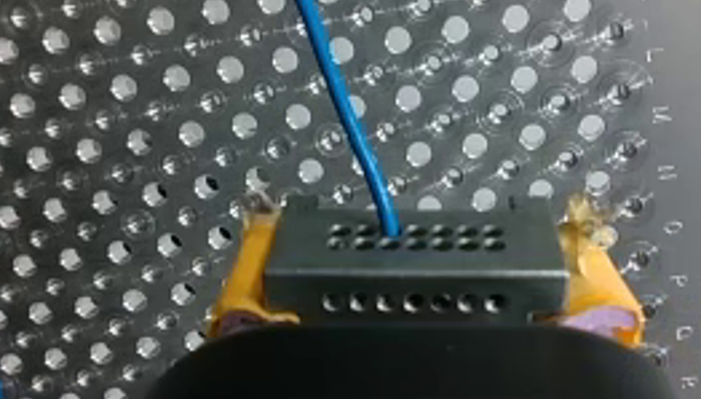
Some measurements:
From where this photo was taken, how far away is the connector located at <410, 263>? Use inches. 4.7
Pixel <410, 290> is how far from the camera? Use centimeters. 11.9
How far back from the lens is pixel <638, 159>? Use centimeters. 26.2
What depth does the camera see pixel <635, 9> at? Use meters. 0.249
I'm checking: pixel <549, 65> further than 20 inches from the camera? Nope.
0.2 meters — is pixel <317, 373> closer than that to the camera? Yep.
